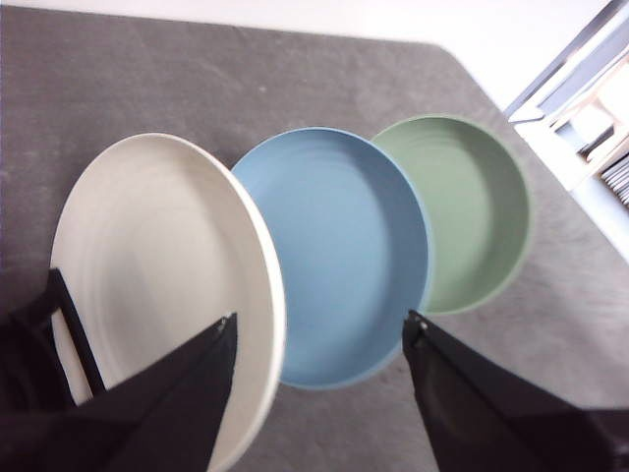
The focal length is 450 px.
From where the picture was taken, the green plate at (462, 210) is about 45 centimetres away.
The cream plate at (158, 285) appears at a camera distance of 30 centimetres.
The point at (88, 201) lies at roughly 31 centimetres from the camera.
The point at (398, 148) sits 48 centimetres from the camera.
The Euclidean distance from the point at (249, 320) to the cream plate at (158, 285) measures 9 centimetres.
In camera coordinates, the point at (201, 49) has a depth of 61 centimetres.
